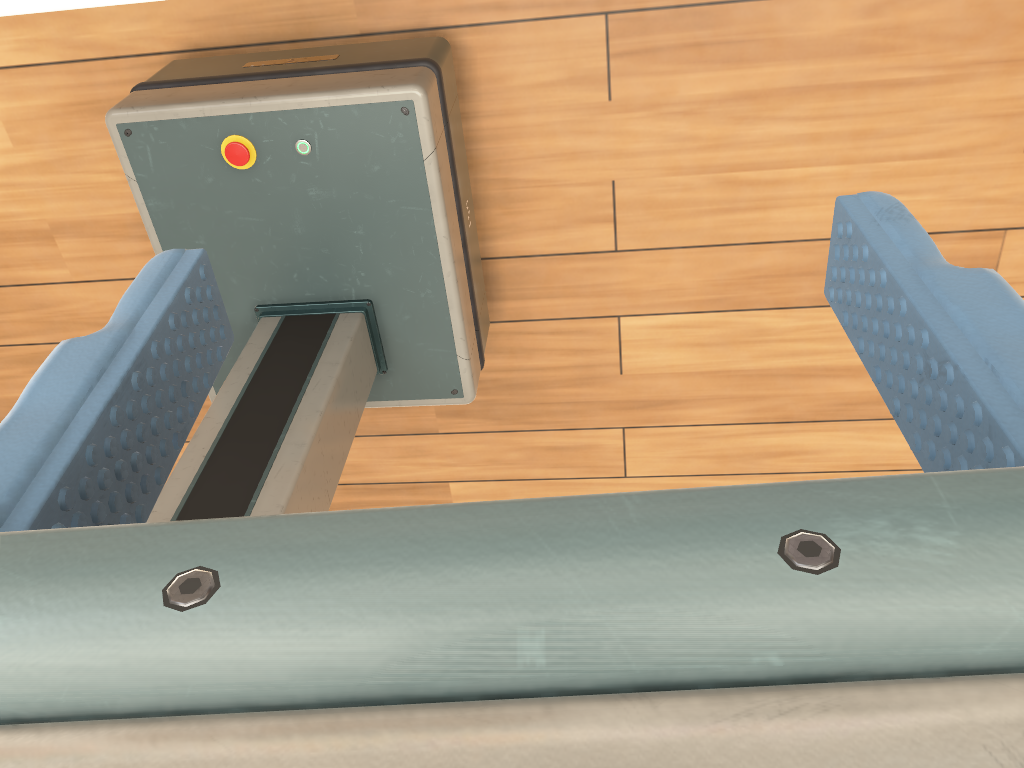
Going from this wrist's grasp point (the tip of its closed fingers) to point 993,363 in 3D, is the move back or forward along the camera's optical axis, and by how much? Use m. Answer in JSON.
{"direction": "back", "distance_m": 0.054}

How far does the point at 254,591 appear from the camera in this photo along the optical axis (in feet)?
0.239

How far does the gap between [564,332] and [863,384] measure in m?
0.563

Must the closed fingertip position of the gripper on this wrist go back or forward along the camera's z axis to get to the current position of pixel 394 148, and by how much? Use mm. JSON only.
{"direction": "forward", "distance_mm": 1010}

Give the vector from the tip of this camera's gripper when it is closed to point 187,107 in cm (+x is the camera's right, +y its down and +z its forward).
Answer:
(-42.6, -34.2, 100.2)

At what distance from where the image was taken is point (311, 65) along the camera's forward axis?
1245mm

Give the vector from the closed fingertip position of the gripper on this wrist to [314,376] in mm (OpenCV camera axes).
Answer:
(-264, 11, 1018)

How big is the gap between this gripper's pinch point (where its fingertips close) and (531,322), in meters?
1.464

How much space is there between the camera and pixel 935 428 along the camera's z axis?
0.117 metres

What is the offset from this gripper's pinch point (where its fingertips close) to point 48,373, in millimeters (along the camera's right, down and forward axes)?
(-68, 19, -35)

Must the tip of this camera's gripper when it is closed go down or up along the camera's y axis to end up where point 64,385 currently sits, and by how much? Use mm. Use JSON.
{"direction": "down", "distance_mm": 21}

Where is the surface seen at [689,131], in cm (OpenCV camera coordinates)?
(27.8, -39.5, 139.1)

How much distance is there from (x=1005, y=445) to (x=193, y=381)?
120 mm

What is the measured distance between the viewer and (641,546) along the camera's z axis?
0.073 meters

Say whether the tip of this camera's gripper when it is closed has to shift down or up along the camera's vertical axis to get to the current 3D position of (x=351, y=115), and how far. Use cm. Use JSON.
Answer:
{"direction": "up", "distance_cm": 32.7}

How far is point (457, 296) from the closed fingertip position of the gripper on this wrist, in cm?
114.8

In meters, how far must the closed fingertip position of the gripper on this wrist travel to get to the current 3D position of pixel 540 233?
1.374

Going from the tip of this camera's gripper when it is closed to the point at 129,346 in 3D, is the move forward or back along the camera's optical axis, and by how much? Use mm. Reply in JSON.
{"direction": "back", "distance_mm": 29}

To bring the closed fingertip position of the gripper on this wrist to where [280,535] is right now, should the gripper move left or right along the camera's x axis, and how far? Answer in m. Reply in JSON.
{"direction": "left", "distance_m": 0.022}

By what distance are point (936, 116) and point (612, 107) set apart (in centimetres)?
48.9
